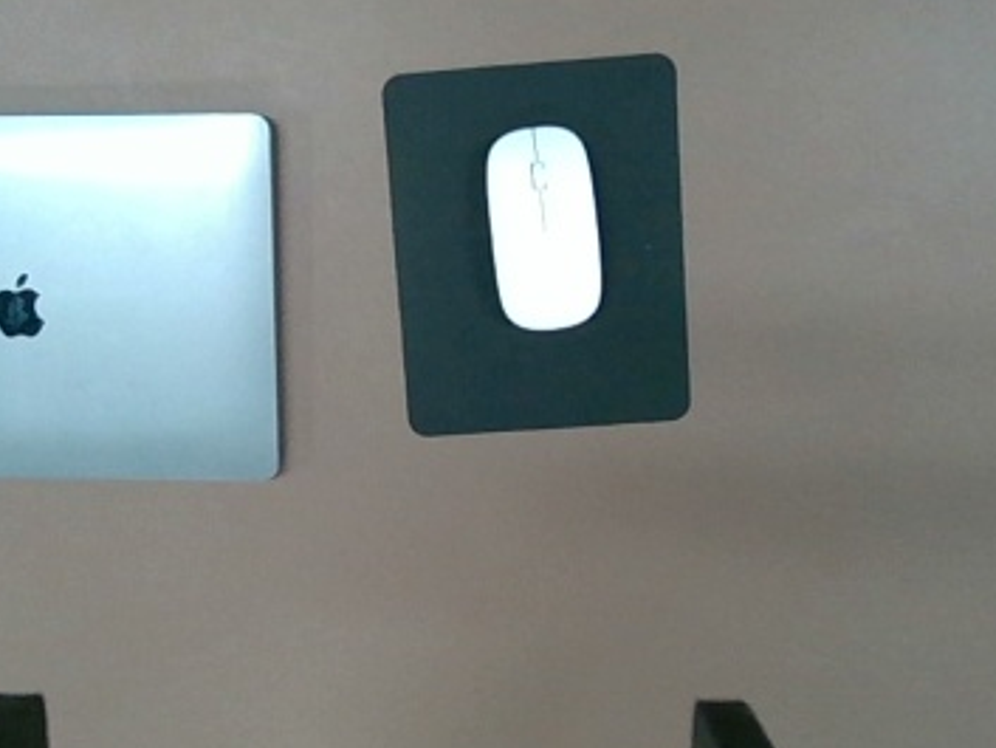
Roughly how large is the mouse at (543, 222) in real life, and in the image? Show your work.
True span ≈ 11.2 cm
Edges: (534, 125), (553, 327)
Span in the image = √((553 − 534)² + (327 − 125)²) = 203 px
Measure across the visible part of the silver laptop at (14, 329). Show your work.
True span ≈ 20.9 cm
Edges: (14, 119), (14, 475)
Span in the image = 475 − 119 = 356 px
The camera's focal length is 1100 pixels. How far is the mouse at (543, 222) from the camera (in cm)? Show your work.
Depth = focal length × true span ÷ span in the image = 1100 × 11.2 ÷ 203 = 60.7 cm
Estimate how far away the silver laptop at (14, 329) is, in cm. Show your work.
Depth = focal length × true span ÷ span in the image = 1100 × 20.9 ÷ 356 = 64.6 cm
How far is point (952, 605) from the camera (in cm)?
65.1
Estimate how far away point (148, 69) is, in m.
0.619
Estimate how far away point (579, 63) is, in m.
0.611
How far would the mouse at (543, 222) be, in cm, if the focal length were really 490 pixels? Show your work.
Depth = focal length × true span ÷ span in the image = 490 × 11.2 ÷ 203 = 27.0 cm
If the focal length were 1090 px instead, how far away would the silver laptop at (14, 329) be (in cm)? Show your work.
Depth = focal length × true span ÷ span in the image = 1090 × 20.9 ÷ 356 = 64.0 cm
